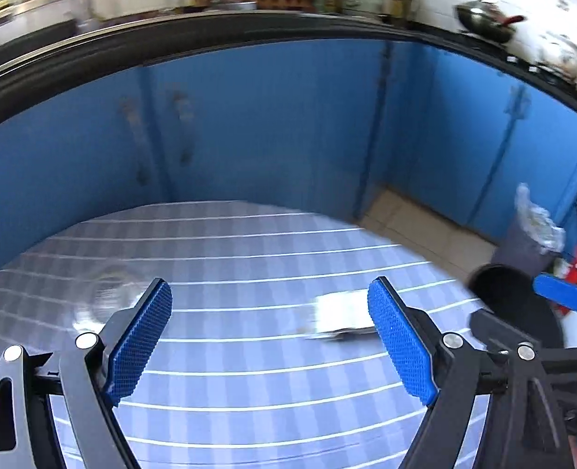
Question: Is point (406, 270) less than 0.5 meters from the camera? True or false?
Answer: true

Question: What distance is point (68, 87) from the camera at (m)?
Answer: about 0.189 meters

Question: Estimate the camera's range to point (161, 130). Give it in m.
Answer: about 0.308 meters

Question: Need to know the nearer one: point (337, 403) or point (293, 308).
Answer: point (337, 403)

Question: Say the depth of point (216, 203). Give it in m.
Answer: about 0.297 meters

